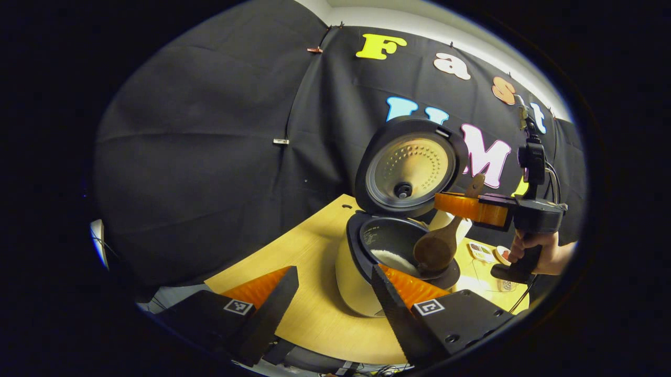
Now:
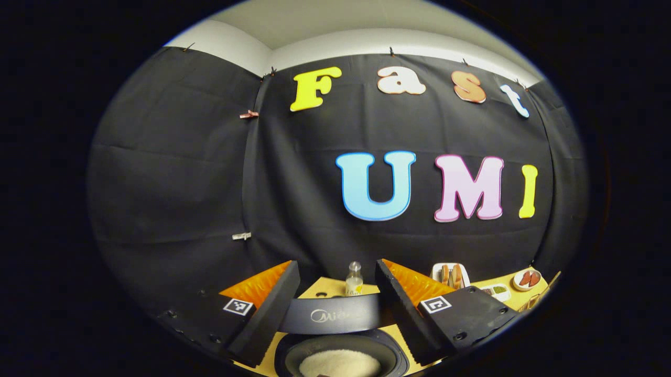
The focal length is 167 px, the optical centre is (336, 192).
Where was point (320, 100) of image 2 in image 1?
[384, 56]
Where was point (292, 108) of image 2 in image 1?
[358, 54]
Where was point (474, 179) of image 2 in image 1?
[485, 150]
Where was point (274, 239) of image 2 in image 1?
[309, 150]
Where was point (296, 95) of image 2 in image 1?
[363, 46]
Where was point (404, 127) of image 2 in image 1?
[446, 95]
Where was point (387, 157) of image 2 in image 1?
[427, 109]
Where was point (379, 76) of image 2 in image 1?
[437, 57]
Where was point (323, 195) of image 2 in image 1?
[368, 122]
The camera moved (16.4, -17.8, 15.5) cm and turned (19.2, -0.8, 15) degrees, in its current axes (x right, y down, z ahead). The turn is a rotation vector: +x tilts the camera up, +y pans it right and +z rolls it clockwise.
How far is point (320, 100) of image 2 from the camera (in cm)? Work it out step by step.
In image 1: (384, 56)
Lens distortion: too large to triangulate
Depth ≈ 74.6 cm
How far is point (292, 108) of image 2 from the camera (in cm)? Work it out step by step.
In image 1: (358, 54)
Lens distortion: too large to triangulate
Depth ≈ 79.6 cm
